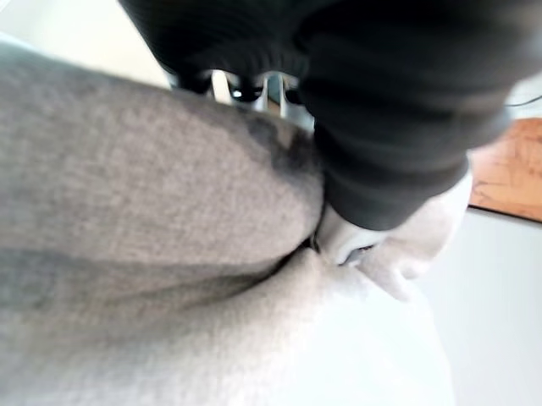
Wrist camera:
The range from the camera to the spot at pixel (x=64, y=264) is 0.062 meters.
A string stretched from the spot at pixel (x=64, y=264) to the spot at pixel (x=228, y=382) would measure 0.049 meters.
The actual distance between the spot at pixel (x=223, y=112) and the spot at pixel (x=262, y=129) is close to 0.012 meters.
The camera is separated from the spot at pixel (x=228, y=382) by 0.065 meters.
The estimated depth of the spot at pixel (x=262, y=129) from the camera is 0.073 meters.
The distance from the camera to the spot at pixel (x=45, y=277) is 0.061 meters.
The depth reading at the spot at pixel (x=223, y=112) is 0.067 meters.
